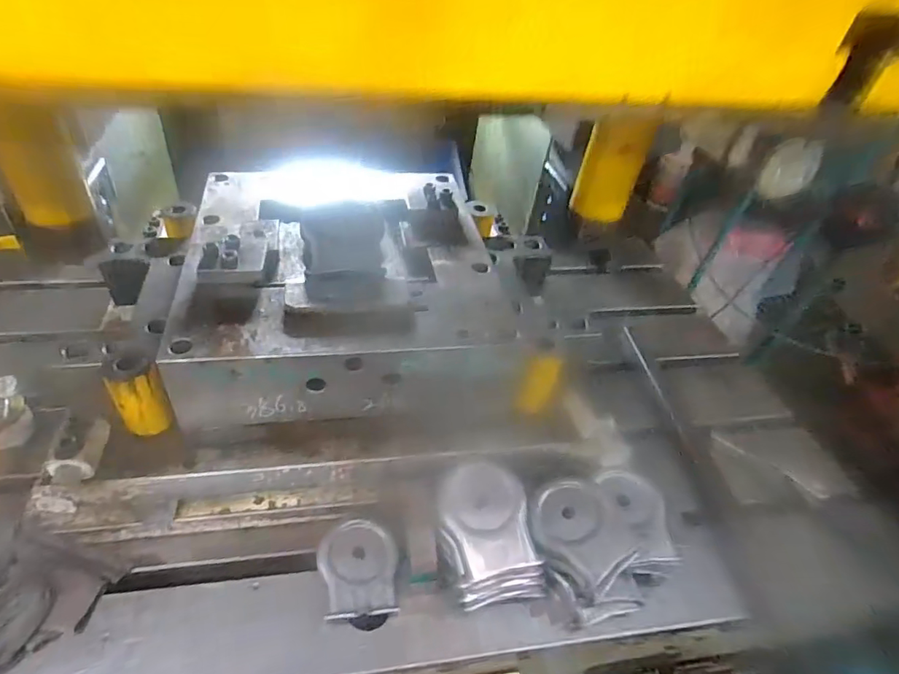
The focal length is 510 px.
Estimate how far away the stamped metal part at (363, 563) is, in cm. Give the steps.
Edge pixels: (356, 518), (356, 620)
Real size ≈ 12.1 cm
Apparent size = 620 − 518 = 102 px
Depth = focal length × real size / apparent size = 510 × 12.1 / 102 = 60.5 cm
